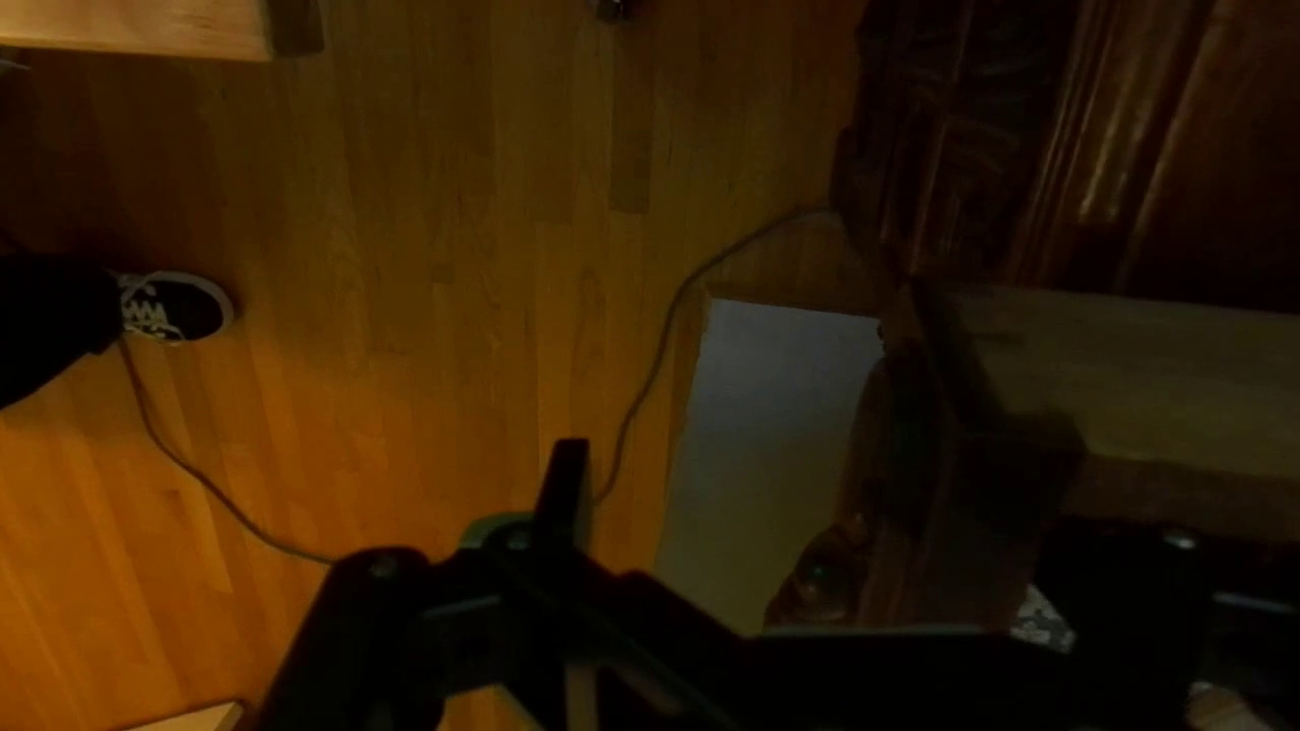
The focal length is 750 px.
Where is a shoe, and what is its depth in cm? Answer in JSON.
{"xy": [178, 311], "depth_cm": 123.1}
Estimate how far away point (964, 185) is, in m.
0.34
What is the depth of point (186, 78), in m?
1.07
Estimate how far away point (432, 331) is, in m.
1.22
